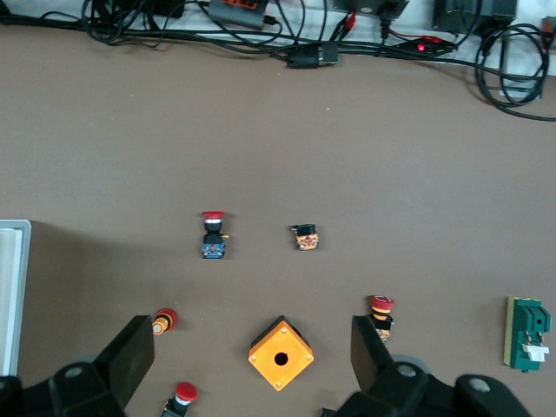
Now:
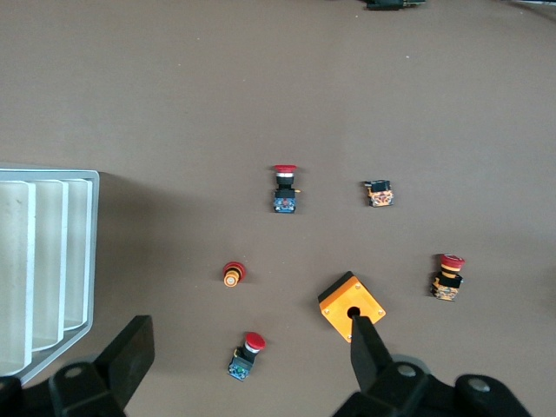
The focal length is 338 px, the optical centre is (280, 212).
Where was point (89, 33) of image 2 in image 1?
[27, 91]
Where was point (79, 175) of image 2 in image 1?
[9, 224]
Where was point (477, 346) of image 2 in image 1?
hidden
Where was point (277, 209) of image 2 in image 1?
[205, 255]
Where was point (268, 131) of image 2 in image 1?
[198, 179]
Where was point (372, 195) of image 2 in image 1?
[298, 238]
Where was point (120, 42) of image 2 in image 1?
[56, 98]
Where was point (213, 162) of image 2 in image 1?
[144, 210]
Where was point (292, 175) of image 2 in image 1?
[219, 221]
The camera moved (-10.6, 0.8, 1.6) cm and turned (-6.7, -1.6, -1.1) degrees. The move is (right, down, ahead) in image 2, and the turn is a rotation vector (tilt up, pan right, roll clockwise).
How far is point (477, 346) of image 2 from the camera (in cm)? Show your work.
Match in image 1: hidden, so can't triangulate
Estimated depth ≈ 61.1 cm
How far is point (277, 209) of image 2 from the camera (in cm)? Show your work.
Match in image 1: (205, 255)
Lens distortion: small
Corrected for the turn = (205, 255) rotated by (6.7, 1.6, 1.1) degrees = (215, 214)
Parallax in x = 215 − 277 = -62 px
Pixels from centre = 215 − 280 = -65 px
Depth = (focal length × move right − pixels from centre × move ahead) / parallax = (338 × (-10.6) − (-65) × 1.6) / (-62) = (-3582.8 − (-104)) / (-62) = -3478.8 / (-62) = 56.1 cm
